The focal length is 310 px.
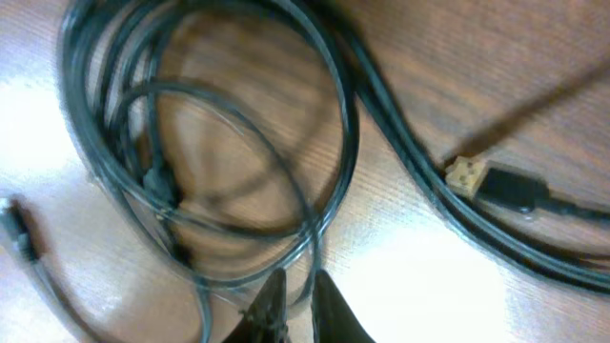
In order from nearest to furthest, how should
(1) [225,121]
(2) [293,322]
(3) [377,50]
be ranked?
(3) [377,50] → (1) [225,121] → (2) [293,322]

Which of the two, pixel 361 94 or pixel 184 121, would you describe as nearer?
pixel 361 94

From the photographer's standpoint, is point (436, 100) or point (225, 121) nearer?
point (436, 100)

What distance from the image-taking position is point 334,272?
165 mm

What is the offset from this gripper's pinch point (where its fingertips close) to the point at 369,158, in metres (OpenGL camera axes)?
(0.031, 0.040, -0.048)

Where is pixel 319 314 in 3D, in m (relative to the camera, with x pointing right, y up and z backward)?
(0.004, -0.032, -0.069)

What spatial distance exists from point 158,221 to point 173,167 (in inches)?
1.35

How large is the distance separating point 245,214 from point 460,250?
10.8 centimetres

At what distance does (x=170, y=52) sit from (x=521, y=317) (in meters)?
0.214

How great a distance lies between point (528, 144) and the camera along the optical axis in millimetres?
128

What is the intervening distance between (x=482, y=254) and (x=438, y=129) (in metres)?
0.065

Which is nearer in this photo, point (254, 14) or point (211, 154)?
point (254, 14)

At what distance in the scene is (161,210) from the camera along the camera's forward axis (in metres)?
0.166

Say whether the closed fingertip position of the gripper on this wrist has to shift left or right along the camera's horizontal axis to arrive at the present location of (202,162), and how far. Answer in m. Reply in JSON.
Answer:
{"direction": "left", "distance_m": 0.051}

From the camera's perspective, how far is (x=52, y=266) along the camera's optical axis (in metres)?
0.207

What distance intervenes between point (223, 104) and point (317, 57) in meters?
0.050

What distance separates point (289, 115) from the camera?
0.144 m

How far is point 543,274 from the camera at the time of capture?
0.469 feet

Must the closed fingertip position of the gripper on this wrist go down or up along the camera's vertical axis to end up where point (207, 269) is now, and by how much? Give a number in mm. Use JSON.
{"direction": "down", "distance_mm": 23}

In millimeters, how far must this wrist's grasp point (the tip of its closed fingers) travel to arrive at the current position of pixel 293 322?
103

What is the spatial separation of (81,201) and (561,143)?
24.7 centimetres

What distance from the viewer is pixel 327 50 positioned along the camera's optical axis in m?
0.124

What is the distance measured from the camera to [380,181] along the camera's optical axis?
5.71 inches

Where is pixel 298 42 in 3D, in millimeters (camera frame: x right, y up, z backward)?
(-2, 55, -133)

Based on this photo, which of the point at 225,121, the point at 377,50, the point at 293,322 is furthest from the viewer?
the point at 293,322

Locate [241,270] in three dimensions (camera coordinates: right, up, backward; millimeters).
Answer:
(-35, -57, -177)

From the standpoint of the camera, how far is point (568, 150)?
12.6cm
